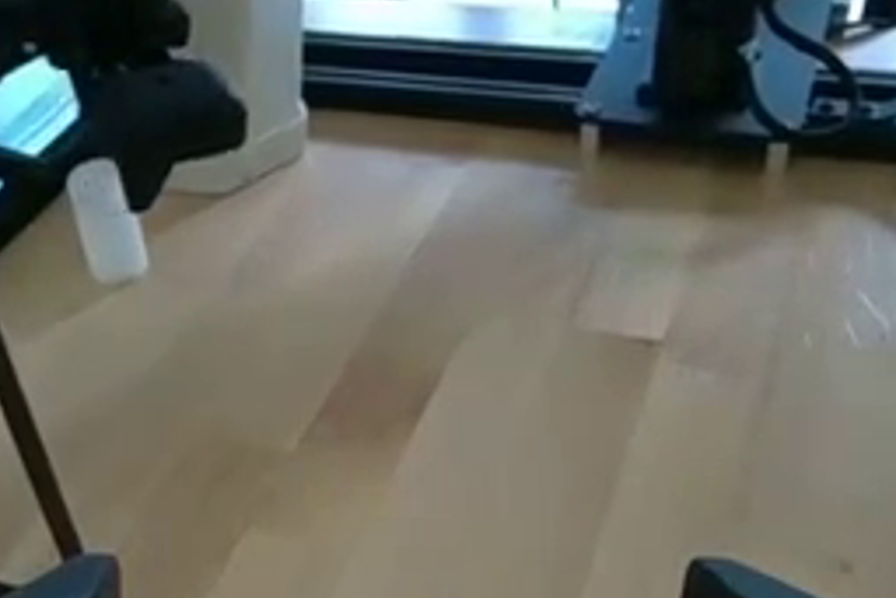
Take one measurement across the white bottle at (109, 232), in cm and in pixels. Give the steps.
Physical size ≈ 7.0 cm
Opposite edges: (91, 161), (123, 282)
Size in pixels = √((123 - 91)² + (282 - 161)²) = 125 px
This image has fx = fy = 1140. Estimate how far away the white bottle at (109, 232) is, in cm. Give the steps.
Distance = focal length · physical size / size in pixels = 1140 · 7.0 / 125 = 63.8 cm
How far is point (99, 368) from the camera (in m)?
0.587
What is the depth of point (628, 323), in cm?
56.3
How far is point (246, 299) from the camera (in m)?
0.617
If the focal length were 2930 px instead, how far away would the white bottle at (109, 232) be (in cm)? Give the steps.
Distance = focal length · physical size / size in pixels = 2930 · 7.0 / 125 = 164.1 cm
